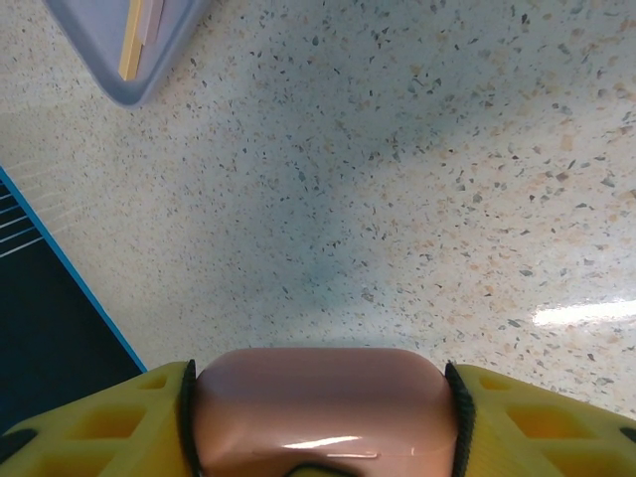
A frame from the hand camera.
Find the distance between the salmon-pink charging case @ (318, 412) and the surface at (482, 342).
=> Roughly 13.4 cm
From the camera's point of view, which is nearer: the surface at (356, 312) or the salmon-pink charging case @ (318, 412)?
=> The salmon-pink charging case @ (318, 412)
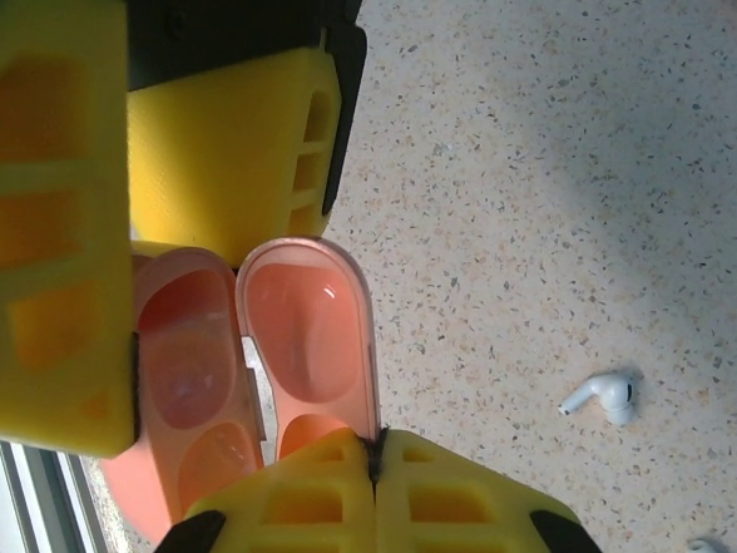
Find the distance between the pink case @ (186, 370) and the surface at (213, 360).
=> Roughly 0.5 cm
From the camera's point of view, which is nearer: the surface at (213, 360) or the surface at (621, 538)?
=> The surface at (213, 360)
